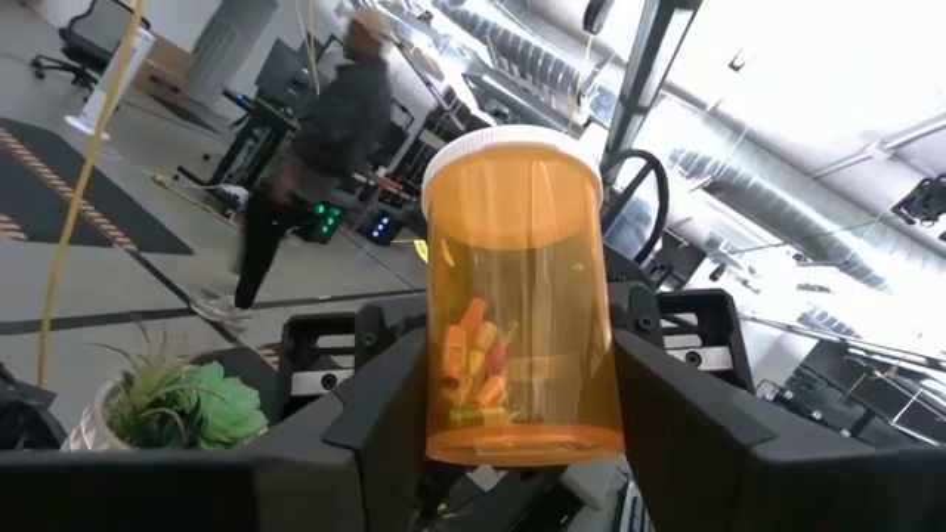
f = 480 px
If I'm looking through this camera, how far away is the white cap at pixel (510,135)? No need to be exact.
0.10 m

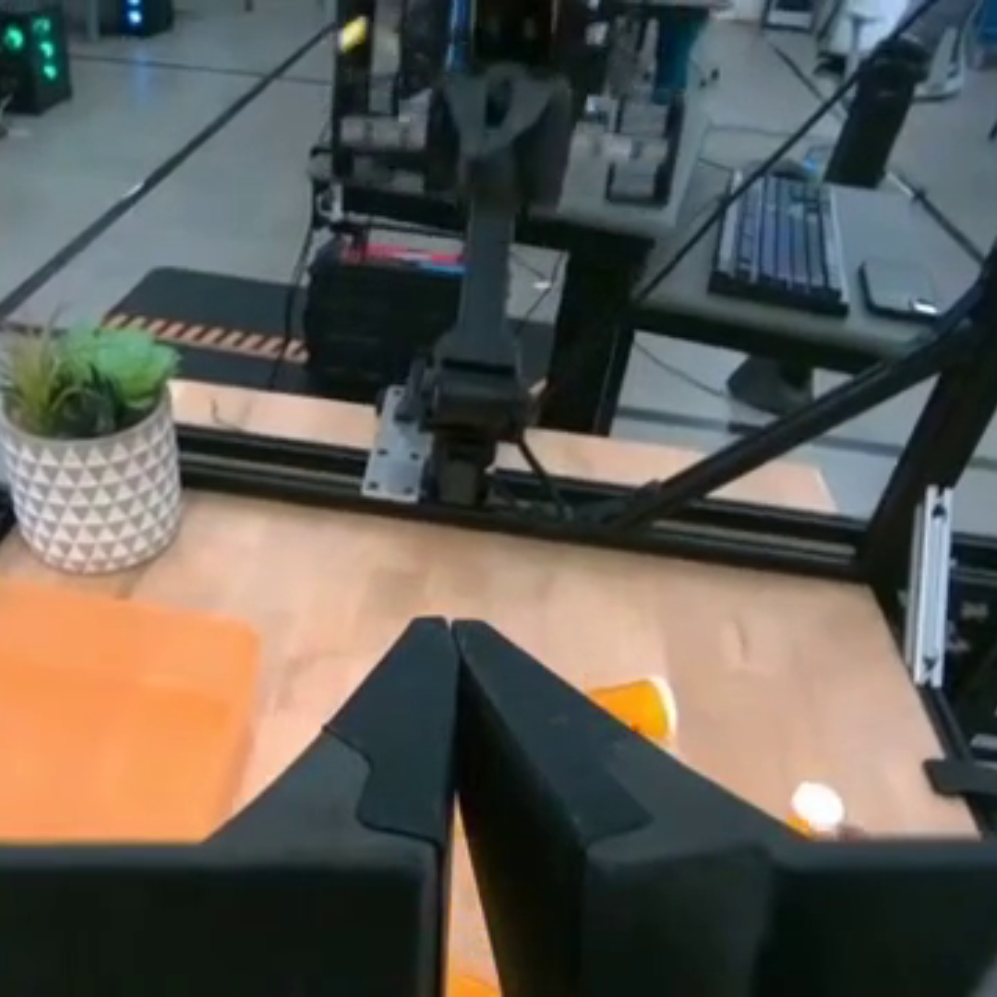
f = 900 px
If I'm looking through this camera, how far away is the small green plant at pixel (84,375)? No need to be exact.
0.64 m

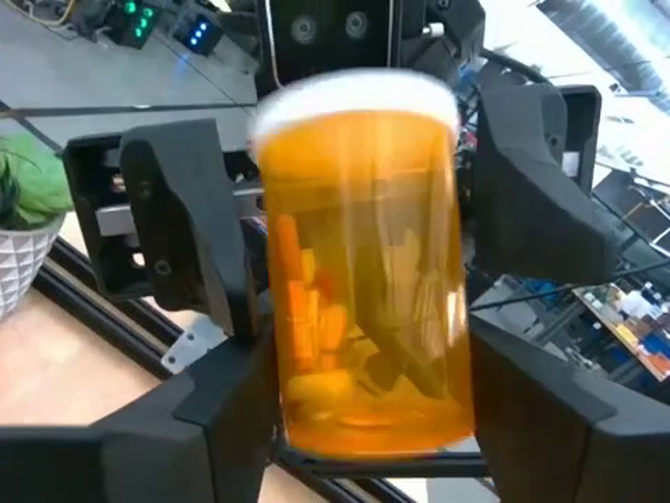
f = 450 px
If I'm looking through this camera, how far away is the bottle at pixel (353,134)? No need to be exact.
0.09 m

